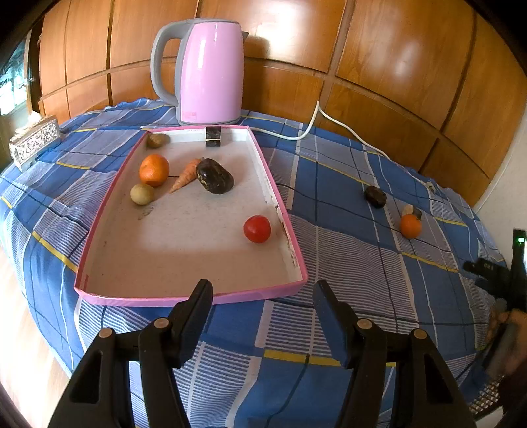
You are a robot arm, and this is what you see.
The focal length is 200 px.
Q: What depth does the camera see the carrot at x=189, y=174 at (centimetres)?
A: Depth: 23.5 cm.
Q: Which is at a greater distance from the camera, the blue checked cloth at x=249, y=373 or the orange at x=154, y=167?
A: That's the orange.
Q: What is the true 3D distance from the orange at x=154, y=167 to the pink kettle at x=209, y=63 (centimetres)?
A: roughly 23.7 cm
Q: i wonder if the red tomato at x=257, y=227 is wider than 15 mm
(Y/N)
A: Y
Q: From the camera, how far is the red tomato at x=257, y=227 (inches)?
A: Its depth is about 7.2 in.
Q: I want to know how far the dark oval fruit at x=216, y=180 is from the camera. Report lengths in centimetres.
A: Roughly 21.3 cm.
